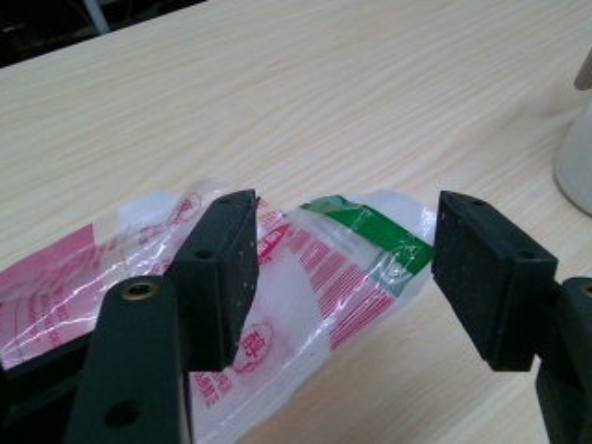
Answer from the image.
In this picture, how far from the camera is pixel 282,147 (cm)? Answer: approximately 28 cm
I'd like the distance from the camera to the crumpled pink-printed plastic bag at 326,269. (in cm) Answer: approximately 15 cm
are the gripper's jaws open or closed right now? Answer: they're open
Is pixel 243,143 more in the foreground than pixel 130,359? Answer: no
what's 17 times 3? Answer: it's 51
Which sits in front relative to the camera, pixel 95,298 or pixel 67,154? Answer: pixel 95,298
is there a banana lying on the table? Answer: no, there's no banana on the table.
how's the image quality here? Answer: a bit soft and grainy
